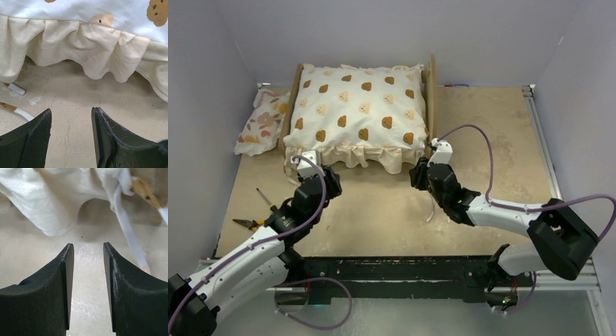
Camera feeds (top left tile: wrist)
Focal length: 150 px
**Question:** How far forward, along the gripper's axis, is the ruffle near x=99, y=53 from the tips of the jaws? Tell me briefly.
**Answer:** The ruffle near x=99, y=53 lies ahead of the gripper tips, along the gripper axis, by 91mm.

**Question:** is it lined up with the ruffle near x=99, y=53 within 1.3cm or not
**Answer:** no

